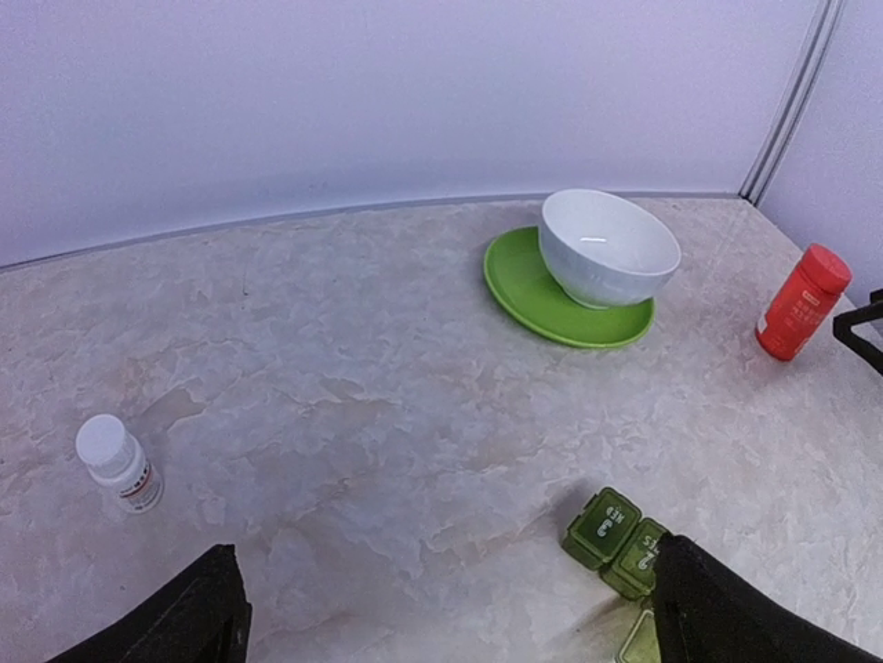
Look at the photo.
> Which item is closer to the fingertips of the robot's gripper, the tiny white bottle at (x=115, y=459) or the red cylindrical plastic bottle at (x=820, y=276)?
the tiny white bottle
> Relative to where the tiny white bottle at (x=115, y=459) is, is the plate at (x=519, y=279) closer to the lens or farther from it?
farther
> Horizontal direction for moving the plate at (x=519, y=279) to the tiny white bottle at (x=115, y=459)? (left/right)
left
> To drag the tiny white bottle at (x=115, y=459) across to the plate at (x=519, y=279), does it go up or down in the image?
up
